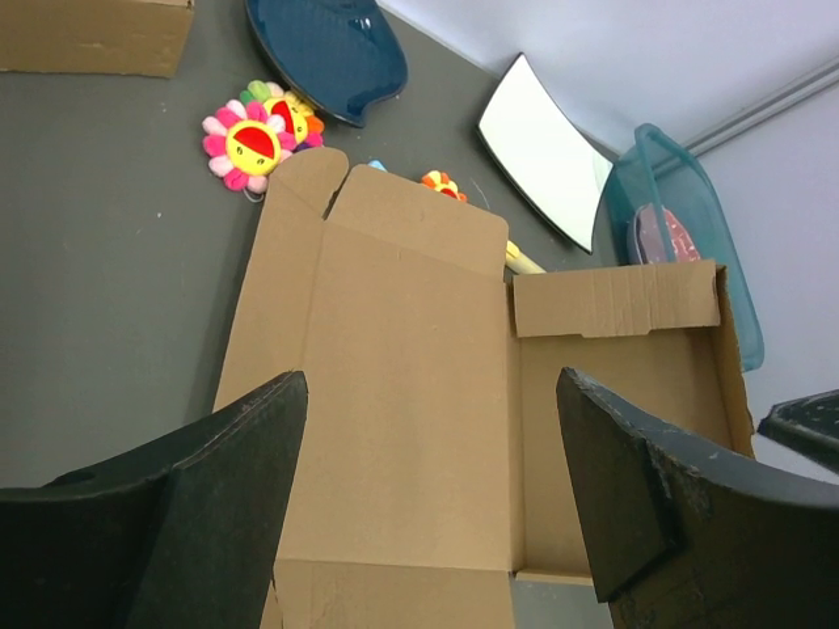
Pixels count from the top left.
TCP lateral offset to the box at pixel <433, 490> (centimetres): 0.4 to the right
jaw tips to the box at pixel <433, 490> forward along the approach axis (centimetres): 7.2
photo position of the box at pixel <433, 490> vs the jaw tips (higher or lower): lower
